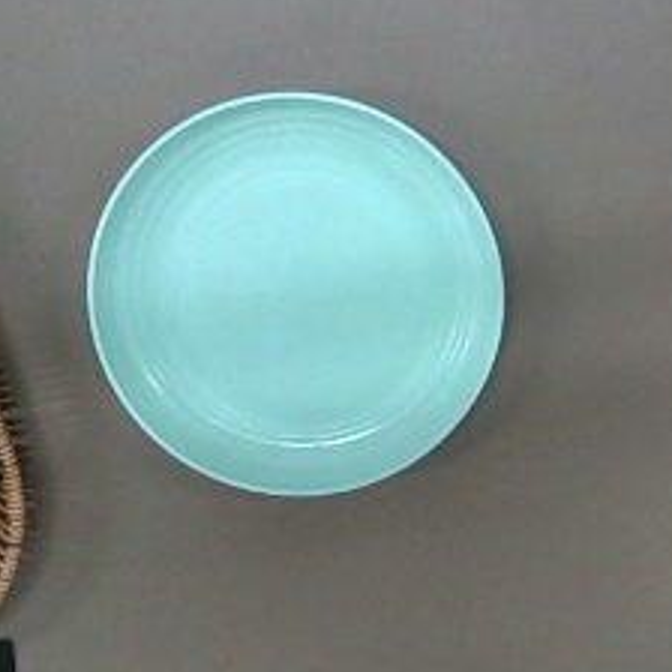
| the plate located at (292, 259) breadth | 7.8 inches |
| the plate located at (292, 259) depth estimate | 22.5 inches |
